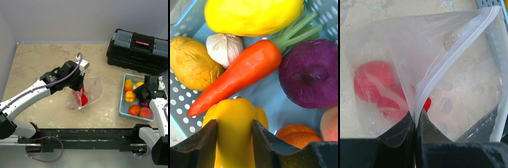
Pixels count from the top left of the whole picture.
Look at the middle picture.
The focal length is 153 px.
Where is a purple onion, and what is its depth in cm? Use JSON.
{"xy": [317, 71], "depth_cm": 14.2}
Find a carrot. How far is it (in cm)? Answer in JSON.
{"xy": [244, 71], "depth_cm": 17.3}
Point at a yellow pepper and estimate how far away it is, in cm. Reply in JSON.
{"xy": [235, 115], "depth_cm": 13.4}
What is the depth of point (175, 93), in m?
0.205
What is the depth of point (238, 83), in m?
0.178
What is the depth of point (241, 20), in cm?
15.9
